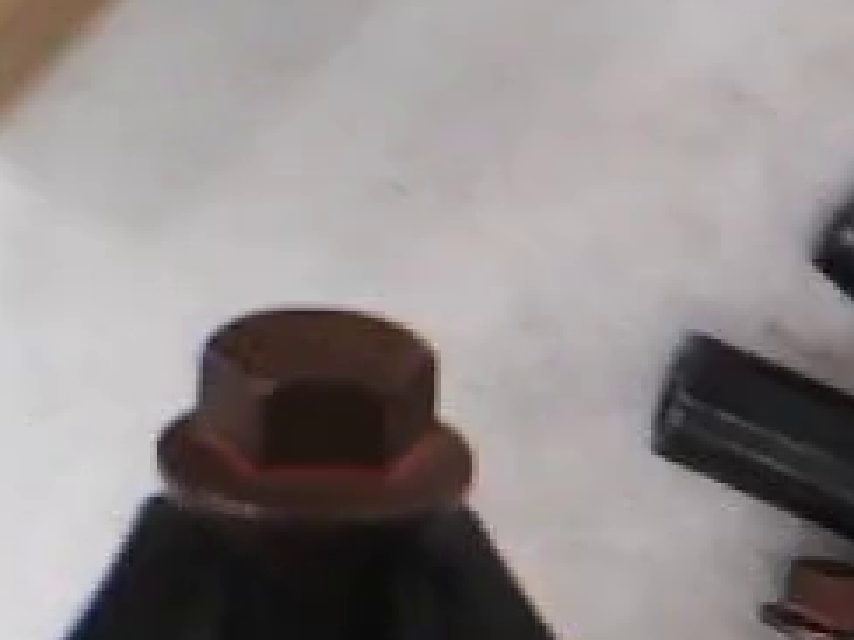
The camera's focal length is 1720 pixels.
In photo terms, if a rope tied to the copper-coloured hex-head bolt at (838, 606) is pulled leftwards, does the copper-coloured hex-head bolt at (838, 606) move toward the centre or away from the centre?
toward the centre

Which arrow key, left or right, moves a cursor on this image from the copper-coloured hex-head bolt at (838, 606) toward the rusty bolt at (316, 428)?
left

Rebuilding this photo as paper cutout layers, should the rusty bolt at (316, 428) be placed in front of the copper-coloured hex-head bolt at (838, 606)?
yes

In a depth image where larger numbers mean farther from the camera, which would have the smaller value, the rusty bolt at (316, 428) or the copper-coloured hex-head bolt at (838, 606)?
the rusty bolt

